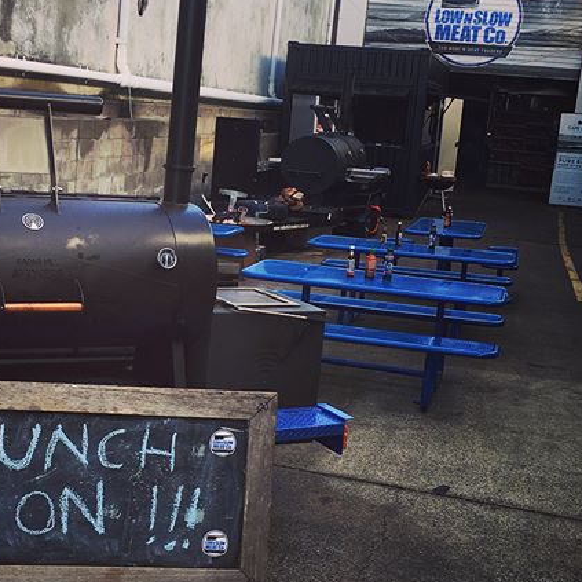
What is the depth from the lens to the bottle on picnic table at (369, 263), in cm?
882.0
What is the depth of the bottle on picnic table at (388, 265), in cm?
882.8
